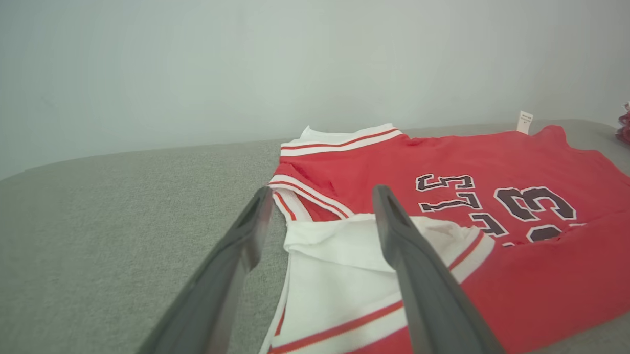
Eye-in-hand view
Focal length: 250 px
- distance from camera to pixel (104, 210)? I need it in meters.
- 0.226m
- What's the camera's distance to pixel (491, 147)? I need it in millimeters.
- 327mm
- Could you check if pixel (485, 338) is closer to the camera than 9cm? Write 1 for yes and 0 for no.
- 1
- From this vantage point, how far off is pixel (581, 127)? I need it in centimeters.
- 46.8cm
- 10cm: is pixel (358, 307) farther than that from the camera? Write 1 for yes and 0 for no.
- 1
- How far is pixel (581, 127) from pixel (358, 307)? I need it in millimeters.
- 623mm
